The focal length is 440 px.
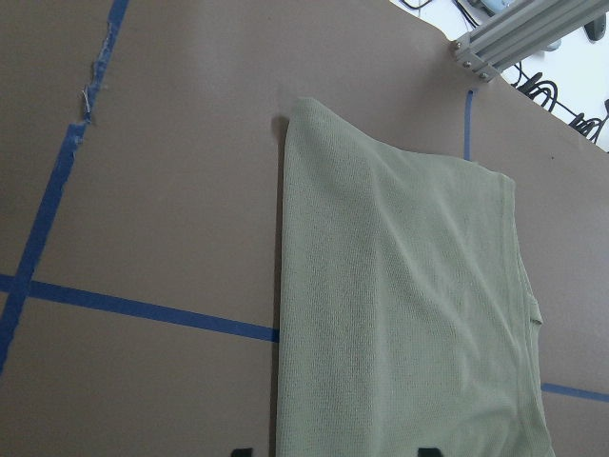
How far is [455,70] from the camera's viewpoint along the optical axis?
557mm

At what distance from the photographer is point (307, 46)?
1.423ft

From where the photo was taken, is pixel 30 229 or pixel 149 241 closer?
pixel 30 229

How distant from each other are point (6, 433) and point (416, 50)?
0.524 m

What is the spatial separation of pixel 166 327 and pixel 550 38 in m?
0.510

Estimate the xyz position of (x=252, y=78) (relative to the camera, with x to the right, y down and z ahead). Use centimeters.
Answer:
(-4.6, -13.5, 39.1)

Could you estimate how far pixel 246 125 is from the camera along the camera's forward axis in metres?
0.376

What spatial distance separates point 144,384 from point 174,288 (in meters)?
0.066

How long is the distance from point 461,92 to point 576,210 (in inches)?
10.37

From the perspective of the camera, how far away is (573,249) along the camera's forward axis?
61.8 cm

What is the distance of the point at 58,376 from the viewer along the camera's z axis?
10.47 inches

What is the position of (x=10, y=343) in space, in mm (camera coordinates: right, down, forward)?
(-172, 65, 257)

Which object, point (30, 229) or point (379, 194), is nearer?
point (30, 229)

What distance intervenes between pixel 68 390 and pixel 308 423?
0.565 feet

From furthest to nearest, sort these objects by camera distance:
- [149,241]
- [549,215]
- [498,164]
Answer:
[549,215] > [498,164] > [149,241]

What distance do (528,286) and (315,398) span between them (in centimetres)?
32.6

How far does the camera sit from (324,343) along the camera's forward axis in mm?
363

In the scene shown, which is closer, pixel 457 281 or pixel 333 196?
pixel 333 196

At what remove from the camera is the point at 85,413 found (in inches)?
10.60

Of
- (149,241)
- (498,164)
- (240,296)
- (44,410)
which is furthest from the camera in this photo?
(498,164)

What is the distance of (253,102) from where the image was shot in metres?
0.385

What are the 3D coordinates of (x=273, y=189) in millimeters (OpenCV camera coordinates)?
(-27, -35, 377)

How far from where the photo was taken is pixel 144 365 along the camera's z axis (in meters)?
0.293
